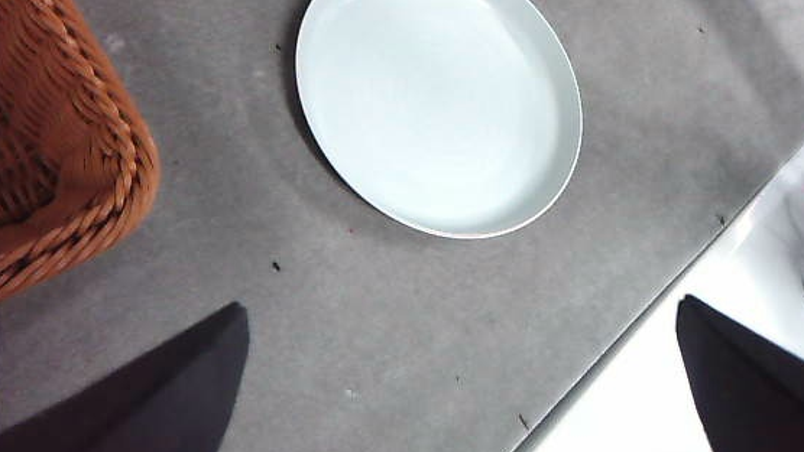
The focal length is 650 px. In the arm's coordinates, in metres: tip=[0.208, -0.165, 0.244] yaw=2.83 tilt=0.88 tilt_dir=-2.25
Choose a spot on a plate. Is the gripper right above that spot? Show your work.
Plate: at (435, 80)
Going straight down, the gripper lands at: (276, 413)
Error right in the picture: about 0.071 m
Error up in the picture: about 0.194 m
Picture right, in the arm's axes = (cos(yaw), sin(yaw)) = (cos(2.83), sin(2.83)) = (-0.952, 0.307)
Picture up, in the arm's axes = (-sin(yaw), cos(yaw)) = (-0.307, -0.952)
Move = error right * picture right + error up * picture up = 0.071 * (-0.952, 0.307) + 0.194 * (-0.307, -0.952) = (-0.127, -0.163) m
Goal = tip + move = (0.208, -0.165) + (-0.127, -0.163) = (0.081, -0.328) m
Distance to move = sqrt((-0.127)^2 + (-0.163)^2) = 0.207 m
Lined up (within 0.02 m)? 0.207 >= 0.02, so no
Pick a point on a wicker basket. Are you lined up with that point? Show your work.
Wicker basket: at (73, 148)
Going straight down, the gripper lands at: (276, 413)
Error right in the picture: about -0.103 m
Error up in the picture: about 0.098 m
Picture right, in the arm's axes = (cos(yaw), sin(yaw)) = (cos(2.83), sin(2.83)) = (-0.952, 0.307)
Picture up, in the arm's axes = (-sin(yaw), cos(yaw)) = (-0.307, -0.952)
Move = error right * picture right + error up * picture up = -0.103 * (-0.952, 0.307) + 0.098 * (-0.307, -0.952) = (0.068, -0.125) m
Goal = tip + move = (0.208, -0.165) + (0.068, -0.125) = (0.276, -0.290) m
Distance to move = sqrt(0.068^2 + (-0.125)^2) = 0.142 m
Lined up (within 0.02 m)? 0.142 >= 0.02, so no
